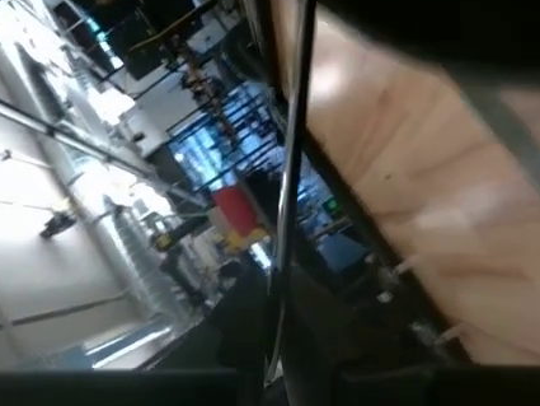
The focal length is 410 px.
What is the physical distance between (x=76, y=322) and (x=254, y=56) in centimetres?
376.3

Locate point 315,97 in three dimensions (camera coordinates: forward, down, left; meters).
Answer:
(0.490, -0.122, -0.052)

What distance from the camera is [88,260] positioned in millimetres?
4310

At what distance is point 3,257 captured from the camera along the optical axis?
3.213 metres

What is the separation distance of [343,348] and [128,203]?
504.6 centimetres

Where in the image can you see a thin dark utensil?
(290, 148)

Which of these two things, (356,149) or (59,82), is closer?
(356,149)

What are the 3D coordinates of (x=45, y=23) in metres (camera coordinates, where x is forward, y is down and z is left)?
(4.764, -2.162, 2.711)

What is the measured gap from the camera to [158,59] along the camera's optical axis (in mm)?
4459

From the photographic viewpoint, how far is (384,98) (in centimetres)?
31.2

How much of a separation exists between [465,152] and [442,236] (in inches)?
5.93

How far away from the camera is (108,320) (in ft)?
13.362

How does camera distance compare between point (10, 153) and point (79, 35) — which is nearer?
point (10, 153)

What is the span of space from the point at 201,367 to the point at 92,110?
5474 millimetres

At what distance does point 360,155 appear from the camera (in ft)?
1.526

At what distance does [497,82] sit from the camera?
0.186 m

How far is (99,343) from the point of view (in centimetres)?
354.9

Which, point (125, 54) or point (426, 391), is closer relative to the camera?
point (426, 391)
